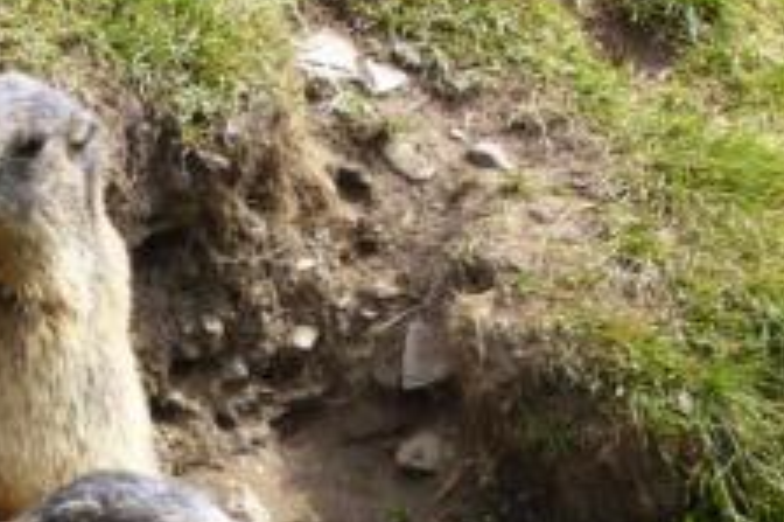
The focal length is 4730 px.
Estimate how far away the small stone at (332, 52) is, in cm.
368.0
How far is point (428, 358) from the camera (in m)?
3.384
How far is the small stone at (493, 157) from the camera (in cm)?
365.0
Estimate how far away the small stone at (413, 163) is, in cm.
360.0
